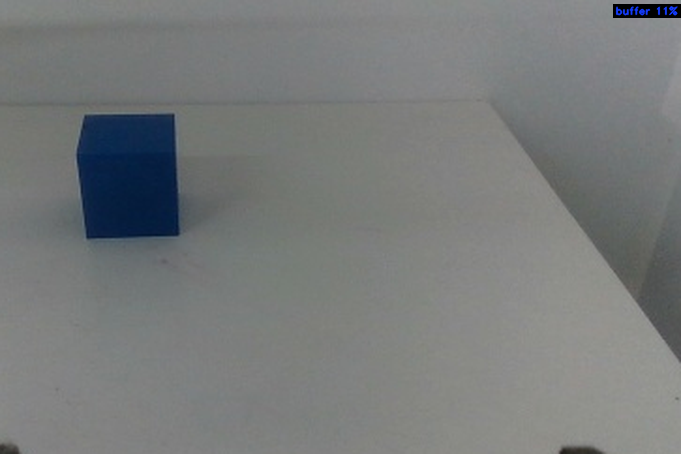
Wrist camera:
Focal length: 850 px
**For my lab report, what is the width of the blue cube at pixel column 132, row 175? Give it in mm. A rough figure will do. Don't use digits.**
Fifty-one millimetres

